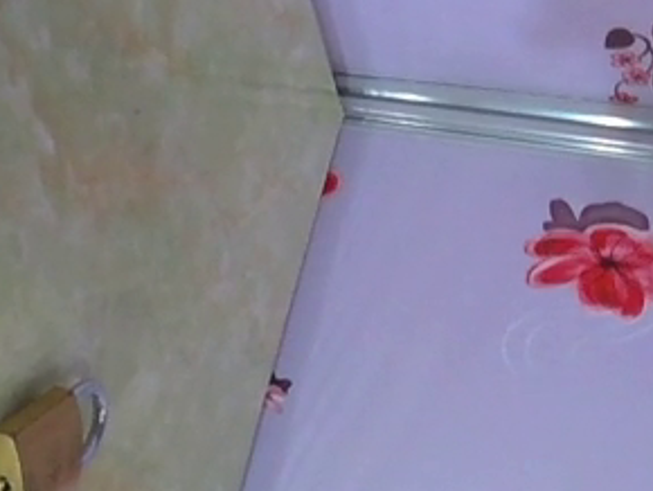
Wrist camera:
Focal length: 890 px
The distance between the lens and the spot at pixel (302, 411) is 66 cm.
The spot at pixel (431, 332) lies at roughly 67 cm from the camera.
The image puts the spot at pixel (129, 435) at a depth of 41 cm.
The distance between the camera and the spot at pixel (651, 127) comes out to 67 cm.
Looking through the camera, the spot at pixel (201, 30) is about 42 cm away.
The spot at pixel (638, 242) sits 67 cm from the camera.
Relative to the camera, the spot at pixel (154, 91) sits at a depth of 38 cm.
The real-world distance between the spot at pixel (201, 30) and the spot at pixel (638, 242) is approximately 39 cm.
